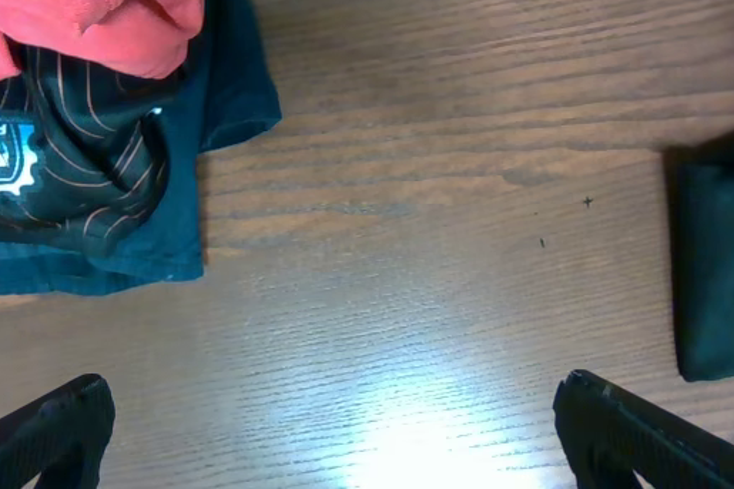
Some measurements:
Work out how far the gripper fingertips are from the black garment at <729, 203>. 0.312 meters
